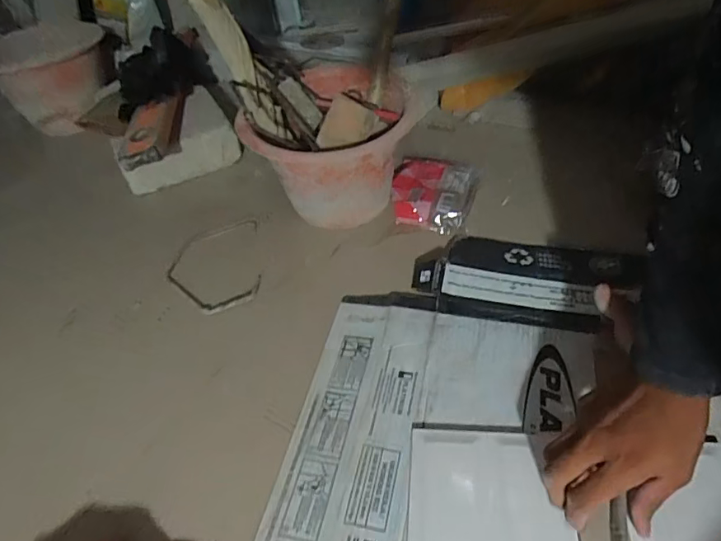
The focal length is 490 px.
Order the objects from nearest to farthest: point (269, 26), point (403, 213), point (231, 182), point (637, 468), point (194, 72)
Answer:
point (637, 468) < point (403, 213) < point (231, 182) < point (194, 72) < point (269, 26)

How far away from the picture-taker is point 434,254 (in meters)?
0.697

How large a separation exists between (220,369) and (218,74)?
2.254 ft

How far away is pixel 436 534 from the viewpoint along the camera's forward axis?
1.446ft

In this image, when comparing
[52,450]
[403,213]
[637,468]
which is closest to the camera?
[637,468]

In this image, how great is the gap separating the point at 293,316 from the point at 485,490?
32.2 cm

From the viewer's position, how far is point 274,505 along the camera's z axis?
1.576 ft

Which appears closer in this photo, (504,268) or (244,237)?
(504,268)

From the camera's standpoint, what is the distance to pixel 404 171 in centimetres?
76.0

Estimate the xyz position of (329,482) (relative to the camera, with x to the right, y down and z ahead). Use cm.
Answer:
(-3.0, 20.7, 48.7)

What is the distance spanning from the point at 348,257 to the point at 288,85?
0.247 metres

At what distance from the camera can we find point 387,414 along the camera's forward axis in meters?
0.528

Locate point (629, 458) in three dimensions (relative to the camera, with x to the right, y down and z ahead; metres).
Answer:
(0.209, 0.145, 0.375)

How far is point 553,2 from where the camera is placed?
81.0 cm

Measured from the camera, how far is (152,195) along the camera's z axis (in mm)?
826

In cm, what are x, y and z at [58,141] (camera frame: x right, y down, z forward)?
(-58.1, -24.9, 98.4)

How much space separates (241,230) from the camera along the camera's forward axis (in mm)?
744

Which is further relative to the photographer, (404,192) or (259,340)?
(404,192)

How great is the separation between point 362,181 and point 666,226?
375 millimetres

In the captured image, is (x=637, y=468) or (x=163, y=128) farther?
(x=163, y=128)

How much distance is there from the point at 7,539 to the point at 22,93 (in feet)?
2.374

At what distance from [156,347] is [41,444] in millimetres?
162

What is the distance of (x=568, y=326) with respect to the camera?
0.587 metres
